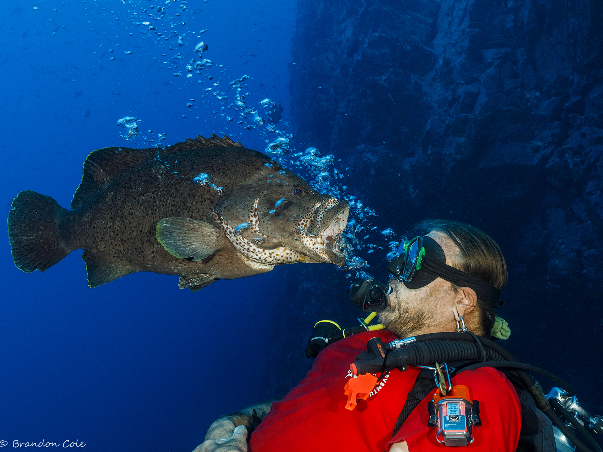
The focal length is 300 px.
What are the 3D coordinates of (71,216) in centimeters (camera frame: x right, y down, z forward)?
(-190, -8, 249)

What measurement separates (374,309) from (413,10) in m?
20.9

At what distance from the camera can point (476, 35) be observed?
47.2 feet

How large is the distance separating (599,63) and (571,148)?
2.78 metres

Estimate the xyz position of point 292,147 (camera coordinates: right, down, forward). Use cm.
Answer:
(-57, -493, 1901)

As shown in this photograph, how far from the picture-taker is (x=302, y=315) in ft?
66.9

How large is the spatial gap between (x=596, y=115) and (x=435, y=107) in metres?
6.16

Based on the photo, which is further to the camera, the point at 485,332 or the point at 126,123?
the point at 126,123

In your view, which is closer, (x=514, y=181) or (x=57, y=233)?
(x=57, y=233)

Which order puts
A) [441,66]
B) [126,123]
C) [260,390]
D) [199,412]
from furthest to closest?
1. [199,412]
2. [260,390]
3. [441,66]
4. [126,123]

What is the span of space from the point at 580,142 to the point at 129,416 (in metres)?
55.9

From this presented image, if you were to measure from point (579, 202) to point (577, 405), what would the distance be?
1125 cm

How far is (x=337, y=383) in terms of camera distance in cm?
219

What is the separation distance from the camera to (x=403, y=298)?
8.38ft

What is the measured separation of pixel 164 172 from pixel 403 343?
2.01m

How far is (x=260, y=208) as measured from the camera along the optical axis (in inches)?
81.6

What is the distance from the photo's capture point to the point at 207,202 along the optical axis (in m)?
2.15

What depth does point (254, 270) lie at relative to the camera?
7.15ft

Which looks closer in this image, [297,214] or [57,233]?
[297,214]

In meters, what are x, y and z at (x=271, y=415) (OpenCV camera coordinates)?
(-0.24, 1.50, 2.41)

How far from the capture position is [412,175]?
14214 millimetres

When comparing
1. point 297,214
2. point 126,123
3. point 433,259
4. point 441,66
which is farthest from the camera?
point 441,66

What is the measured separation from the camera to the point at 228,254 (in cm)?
215
